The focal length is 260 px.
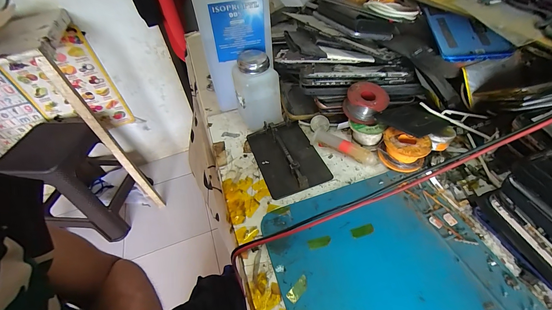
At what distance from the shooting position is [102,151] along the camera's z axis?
4.931 ft

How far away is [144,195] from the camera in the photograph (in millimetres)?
1439

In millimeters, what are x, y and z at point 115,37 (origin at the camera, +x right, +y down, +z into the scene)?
(-739, -541, 1183)

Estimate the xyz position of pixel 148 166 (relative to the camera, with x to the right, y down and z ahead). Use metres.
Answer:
(-0.827, 0.073, 1.671)

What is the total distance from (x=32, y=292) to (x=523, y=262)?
41.5 cm

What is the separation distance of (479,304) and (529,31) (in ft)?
0.807

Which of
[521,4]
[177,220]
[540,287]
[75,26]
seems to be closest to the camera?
[540,287]

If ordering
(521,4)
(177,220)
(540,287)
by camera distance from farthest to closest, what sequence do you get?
(177,220)
(521,4)
(540,287)

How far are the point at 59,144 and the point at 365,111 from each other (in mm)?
1490

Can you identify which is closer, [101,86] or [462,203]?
[462,203]

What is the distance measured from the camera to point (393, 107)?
35.5 cm

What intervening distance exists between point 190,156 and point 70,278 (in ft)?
1.374

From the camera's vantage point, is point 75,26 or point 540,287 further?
point 75,26

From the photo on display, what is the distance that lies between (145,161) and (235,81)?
151.8 centimetres

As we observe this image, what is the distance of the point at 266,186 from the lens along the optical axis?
0.315 metres

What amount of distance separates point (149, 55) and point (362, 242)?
1.368m

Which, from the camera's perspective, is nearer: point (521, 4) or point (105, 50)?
point (521, 4)

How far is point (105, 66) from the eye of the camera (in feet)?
4.091

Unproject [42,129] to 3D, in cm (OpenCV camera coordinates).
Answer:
(-114.6, -12.7, 126.2)

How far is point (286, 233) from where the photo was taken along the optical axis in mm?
248

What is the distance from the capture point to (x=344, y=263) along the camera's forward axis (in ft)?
0.816

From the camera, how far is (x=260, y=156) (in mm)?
347

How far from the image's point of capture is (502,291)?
22.0cm
